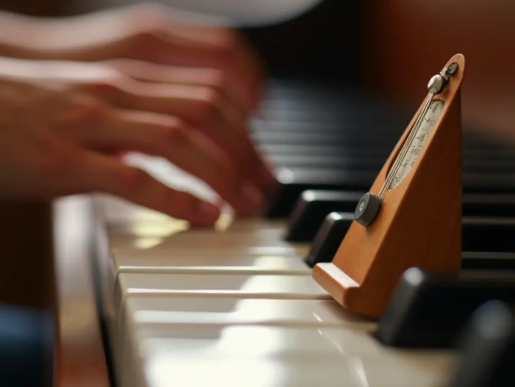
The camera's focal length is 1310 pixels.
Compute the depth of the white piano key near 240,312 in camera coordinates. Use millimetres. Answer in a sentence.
Relative to the camera, the white piano key near 240,312 sits at a depth of 256 millimetres.

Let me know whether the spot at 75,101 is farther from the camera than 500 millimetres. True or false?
false

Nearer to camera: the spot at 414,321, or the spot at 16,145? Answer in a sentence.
For the spot at 414,321 versus the spot at 16,145, closer to the camera is the spot at 414,321.

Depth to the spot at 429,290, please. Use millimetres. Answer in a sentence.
The spot at 429,290 lies at roughly 236 millimetres from the camera.

